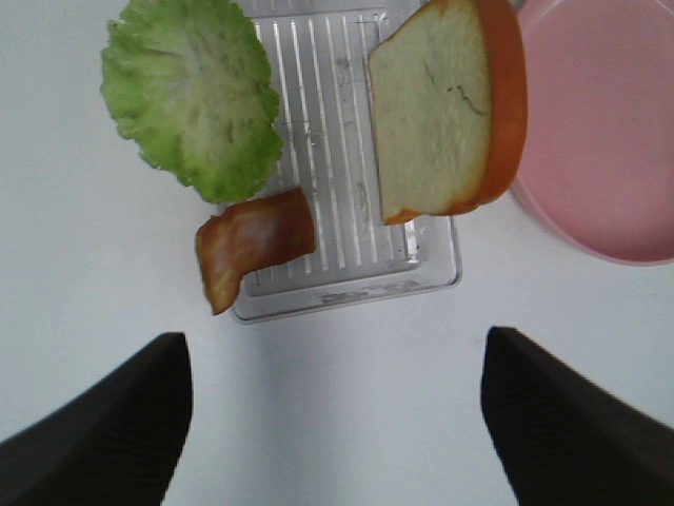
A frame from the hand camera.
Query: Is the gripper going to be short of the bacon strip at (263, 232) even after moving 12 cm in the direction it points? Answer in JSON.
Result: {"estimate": true}
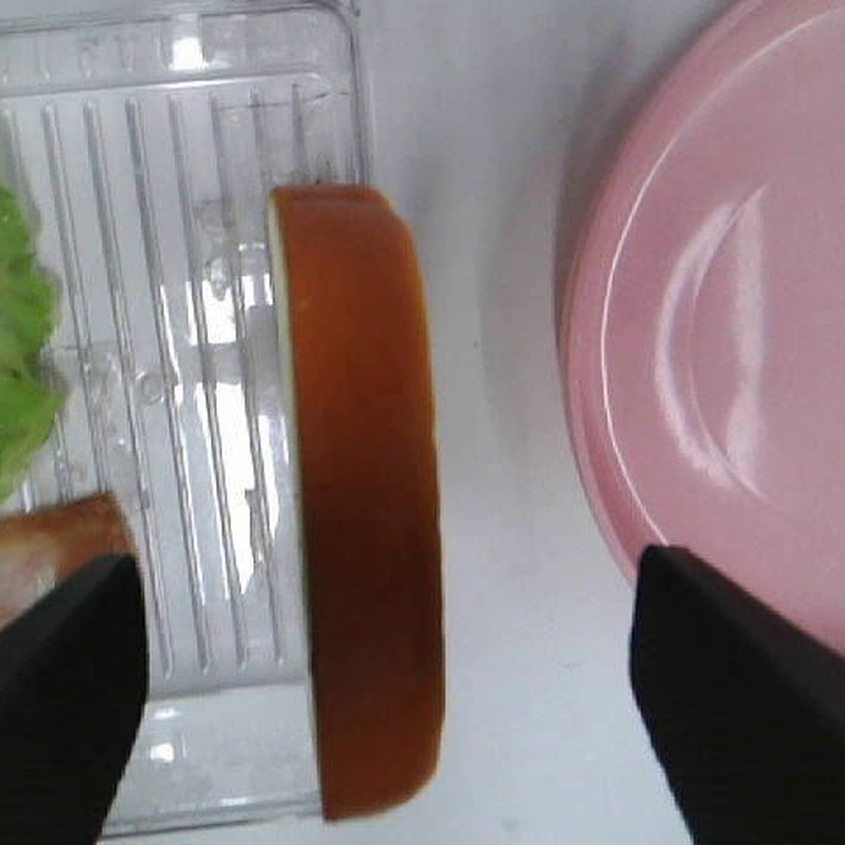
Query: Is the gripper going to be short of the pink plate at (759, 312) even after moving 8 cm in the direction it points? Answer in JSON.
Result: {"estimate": true}
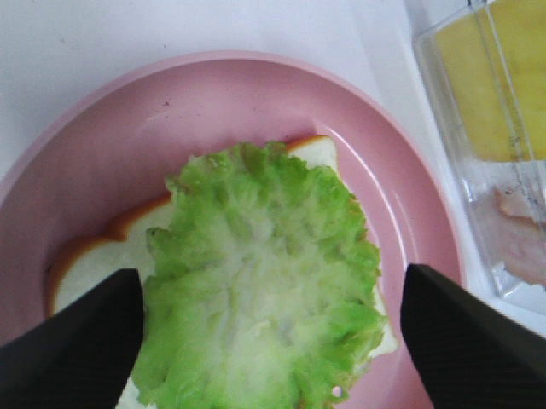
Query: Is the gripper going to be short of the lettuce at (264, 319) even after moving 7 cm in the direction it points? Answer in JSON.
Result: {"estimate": false}
